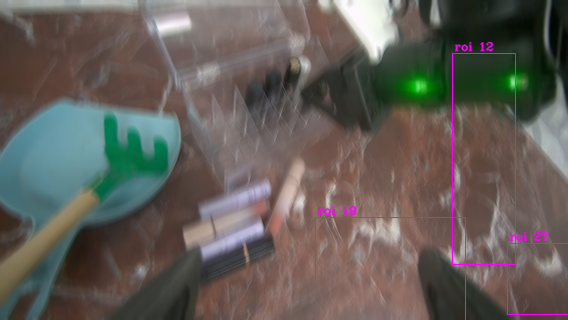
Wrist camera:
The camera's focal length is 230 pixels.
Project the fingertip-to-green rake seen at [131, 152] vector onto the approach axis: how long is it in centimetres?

Something like 15.4 cm.

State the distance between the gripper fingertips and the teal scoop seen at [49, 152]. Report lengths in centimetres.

Distance is 31.1 cm.

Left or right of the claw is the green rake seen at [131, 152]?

Pretty sure it's left.

